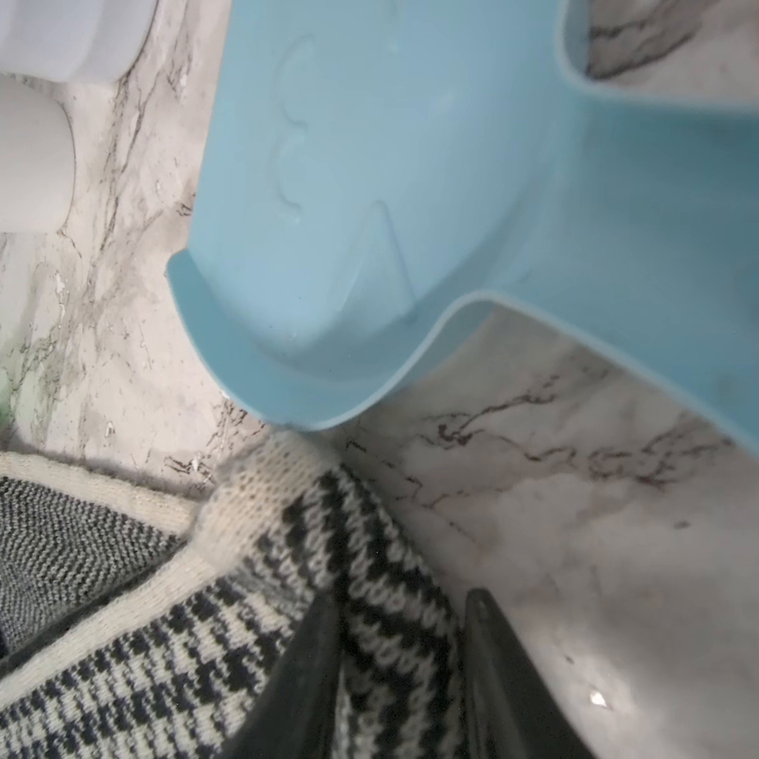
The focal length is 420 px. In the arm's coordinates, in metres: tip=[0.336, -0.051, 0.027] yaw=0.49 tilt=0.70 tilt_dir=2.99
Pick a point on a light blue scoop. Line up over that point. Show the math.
Light blue scoop: at (431, 178)
Where the gripper would land: (397, 614)
Offset right in the image ≈ -0.001 m
Offset up in the image ≈ 0.096 m
Image right, in the arm's axes = (cos(yaw), sin(yaw)) = (cos(0.49), sin(0.49)) = (0.882, 0.471)
Image up, in the arm's axes = (-sin(yaw), cos(yaw)) = (-0.471, 0.882)
Move = offset right * image right + offset up * image up = -0.001 * (0.882, 0.471) + 0.096 * (-0.471, 0.882) = (-0.046, 0.084) m
Goal = tip + move = (0.336, -0.051) + (-0.046, 0.084) = (0.290, 0.033) m
Distance to move = sqrt((-0.046)^2 + 0.084^2) = 0.096 m
Lined up before moving (within 0.02 m)? 0.096 >= 0.02, so no
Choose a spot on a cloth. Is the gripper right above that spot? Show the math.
Cloth: at (35, 570)
Where the gripper would land: (397, 614)
Offset right in the image ≈ -0.281 m
Offset up in the image ≈ -0.076 m, after correcting for the viewing angle (in raw pixels, the point is above the landing spot)
Image right, in the arm's axes = (cos(yaw), sin(yaw)) = (cos(0.49), sin(0.49)) = (0.882, 0.471)
Image up, in the arm's axes = (-sin(yaw), cos(yaw)) = (-0.471, 0.882)
Move = offset right * image right + offset up * image up = -0.281 * (0.882, 0.471) + (-0.076) * (-0.471, 0.882) = (-0.212, -0.199) m
Goal = tip + move = (0.336, -0.051) + (-0.212, -0.199) = (0.124, -0.250) m
Distance to move = sqrt((-0.212)^2 + (-0.199)^2) = 0.291 m
Lined up (within 0.02 m)? 0.291 >= 0.02, so no
